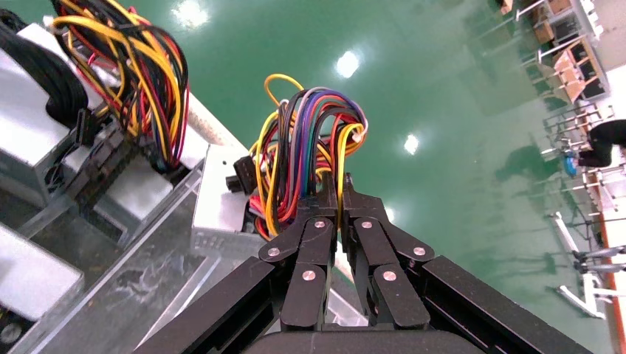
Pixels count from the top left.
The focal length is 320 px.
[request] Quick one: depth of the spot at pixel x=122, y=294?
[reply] 32.5 centimetres
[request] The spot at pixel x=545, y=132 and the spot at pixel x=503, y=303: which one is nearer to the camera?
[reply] the spot at pixel x=503, y=303
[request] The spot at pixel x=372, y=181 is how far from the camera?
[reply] 202.5 centimetres
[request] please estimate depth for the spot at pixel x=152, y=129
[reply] 20.8 centimetres
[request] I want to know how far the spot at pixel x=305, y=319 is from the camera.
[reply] 7.6 centimetres
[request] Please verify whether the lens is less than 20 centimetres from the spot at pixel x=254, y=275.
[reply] yes
